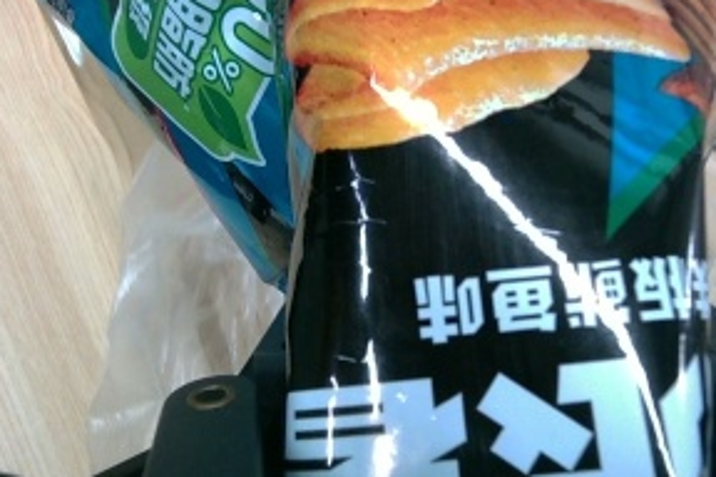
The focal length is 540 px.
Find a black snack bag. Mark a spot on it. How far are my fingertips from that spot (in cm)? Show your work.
Where the fingertips would meet: at (481, 294), depth ~ 11.2 cm
Black snack bag: at (495, 406), depth ~ 6.1 cm
Ahead = object depth - fingertip depth = 6.1 - 11.2 = -5.1 cm
Right of the fingertips ~ -0.2 cm
Down from the fingertips ~ 1.0 cm
Straight-line distance = sqrt(ahead**2 + right**2 + down**2) = sqrt((-5.1)**2 + (-0.2)**2 + 1.0**2) = 5.2 cm
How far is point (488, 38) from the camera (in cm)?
6.4
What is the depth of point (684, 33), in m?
0.07
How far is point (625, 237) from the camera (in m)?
0.06
